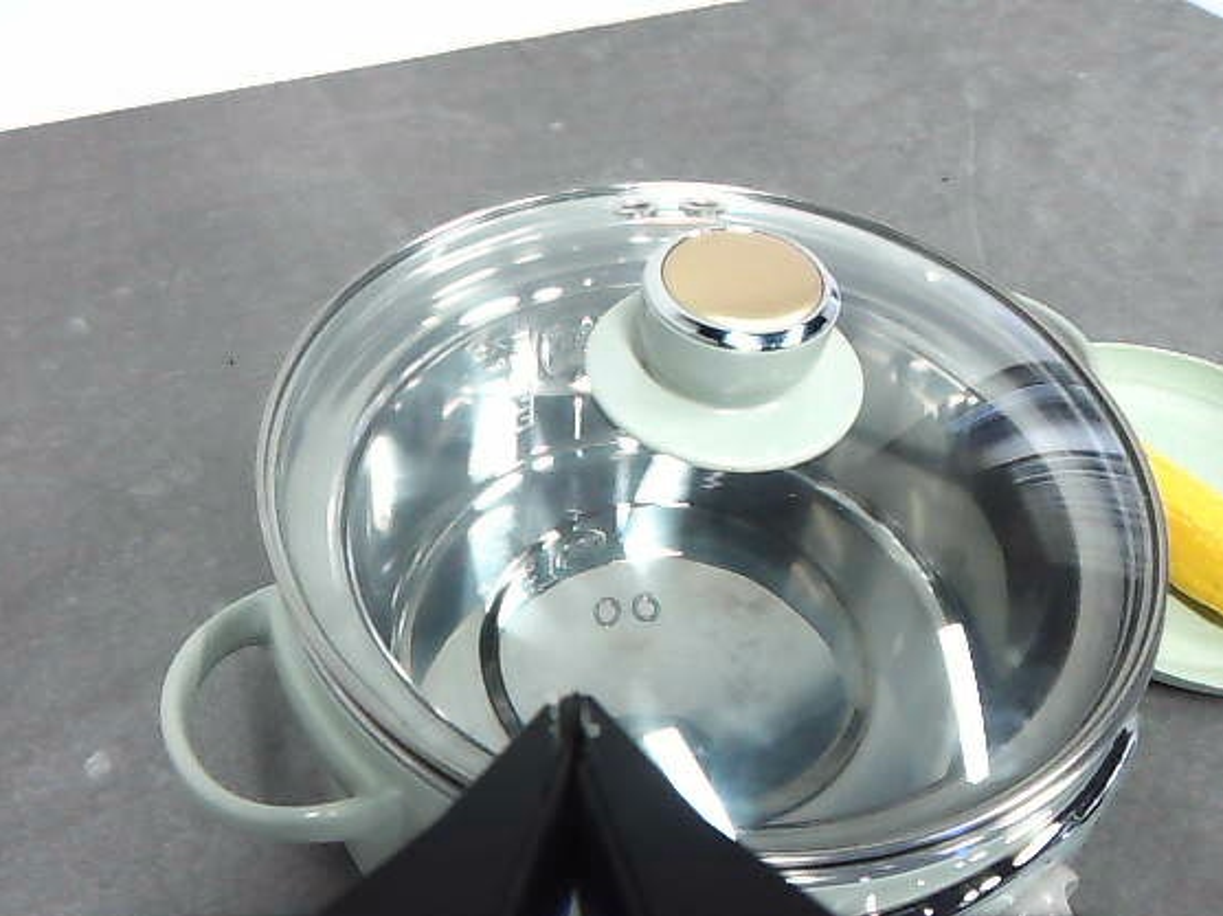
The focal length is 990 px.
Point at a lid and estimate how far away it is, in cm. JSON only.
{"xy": [859, 602], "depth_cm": 33.7}
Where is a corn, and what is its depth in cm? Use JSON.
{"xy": [1210, 532], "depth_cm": 39.9}
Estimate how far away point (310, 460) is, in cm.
28.0
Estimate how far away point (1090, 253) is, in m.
0.60
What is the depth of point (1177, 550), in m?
0.41
